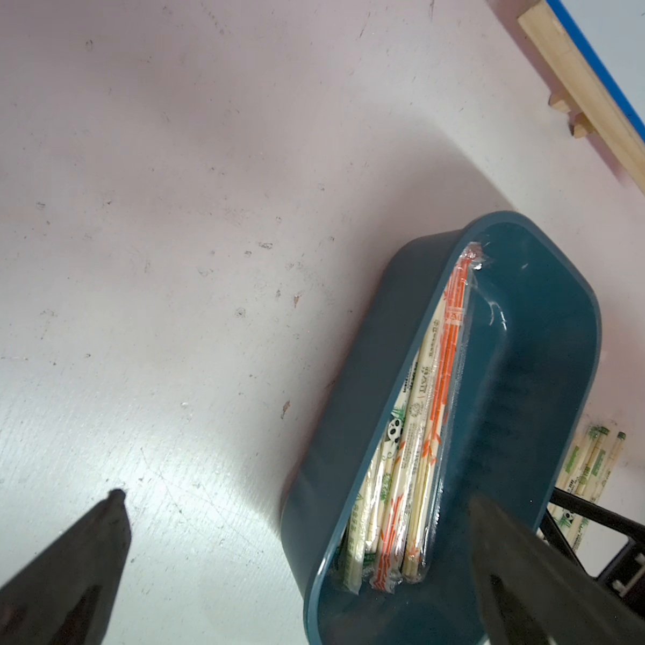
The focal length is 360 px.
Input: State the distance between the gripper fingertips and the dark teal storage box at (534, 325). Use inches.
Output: Roughly 10.0 in
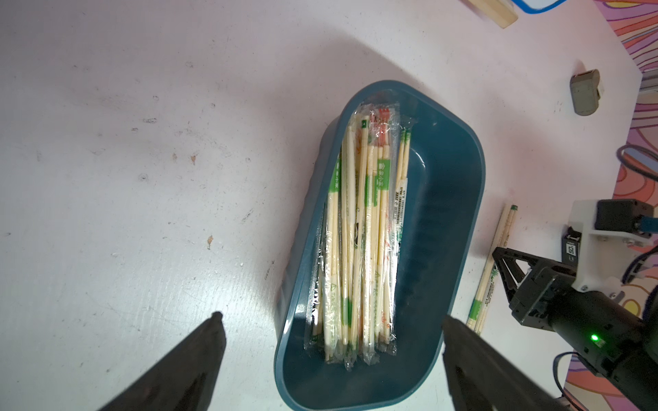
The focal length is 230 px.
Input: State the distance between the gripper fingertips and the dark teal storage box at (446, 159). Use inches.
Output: Roughly 8.5 in
